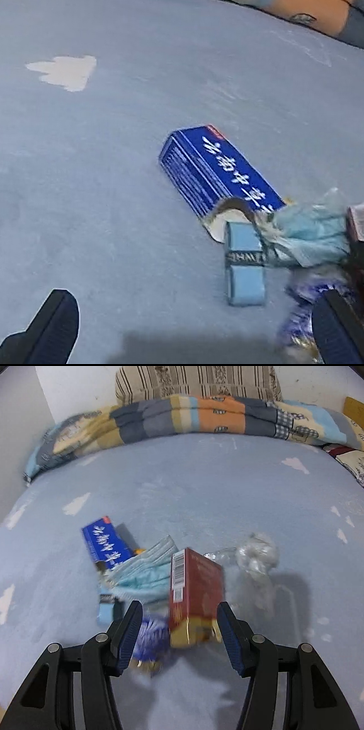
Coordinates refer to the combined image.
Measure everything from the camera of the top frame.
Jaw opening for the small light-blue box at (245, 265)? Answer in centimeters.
Approximately 2.9 centimeters
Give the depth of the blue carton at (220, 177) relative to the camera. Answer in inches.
Approximately 11.7 inches
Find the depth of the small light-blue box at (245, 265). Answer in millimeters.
Approximately 273 millimeters
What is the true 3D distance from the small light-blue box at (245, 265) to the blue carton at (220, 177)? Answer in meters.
Approximately 0.071 meters
